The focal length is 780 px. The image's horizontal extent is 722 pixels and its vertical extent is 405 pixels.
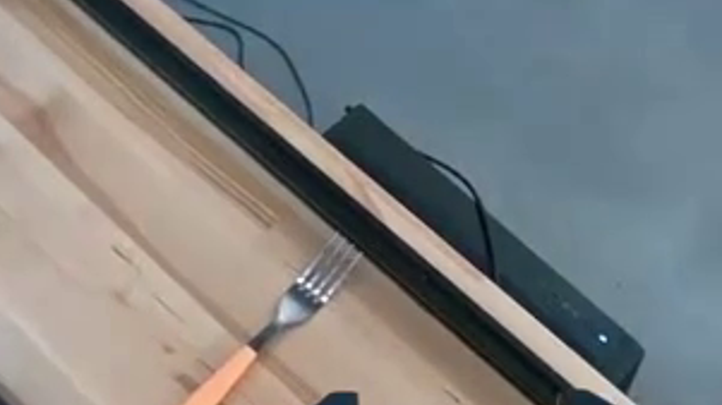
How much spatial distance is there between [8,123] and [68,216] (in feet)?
0.282

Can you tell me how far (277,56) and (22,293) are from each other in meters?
1.186

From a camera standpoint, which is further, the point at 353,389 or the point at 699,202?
the point at 699,202

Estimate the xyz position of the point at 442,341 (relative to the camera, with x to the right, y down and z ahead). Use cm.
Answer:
(5.2, 8.9, 49.2)

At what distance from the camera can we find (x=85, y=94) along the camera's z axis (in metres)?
0.566

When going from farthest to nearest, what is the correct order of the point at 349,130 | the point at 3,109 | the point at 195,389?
the point at 349,130 > the point at 3,109 > the point at 195,389

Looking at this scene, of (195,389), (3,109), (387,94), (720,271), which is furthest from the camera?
(387,94)

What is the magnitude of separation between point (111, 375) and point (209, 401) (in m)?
0.066

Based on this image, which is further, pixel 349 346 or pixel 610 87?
pixel 610 87

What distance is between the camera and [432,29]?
1.668 metres

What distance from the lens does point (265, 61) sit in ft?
5.338

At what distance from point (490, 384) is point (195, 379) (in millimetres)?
184

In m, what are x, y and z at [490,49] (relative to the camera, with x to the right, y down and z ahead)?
(0.270, -0.315, 1.649)

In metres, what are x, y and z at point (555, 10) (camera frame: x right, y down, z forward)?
(0.415, -0.406, 1.696)

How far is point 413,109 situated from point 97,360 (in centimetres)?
116.6

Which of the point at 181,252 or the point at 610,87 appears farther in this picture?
the point at 610,87

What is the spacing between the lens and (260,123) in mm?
542

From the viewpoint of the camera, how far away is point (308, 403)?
1.554 feet

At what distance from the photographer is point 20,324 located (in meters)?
0.492

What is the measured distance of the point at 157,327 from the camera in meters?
0.493

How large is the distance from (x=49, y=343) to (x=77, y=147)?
139mm

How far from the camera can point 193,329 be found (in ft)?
1.616

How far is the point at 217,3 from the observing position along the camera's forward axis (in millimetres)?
1688
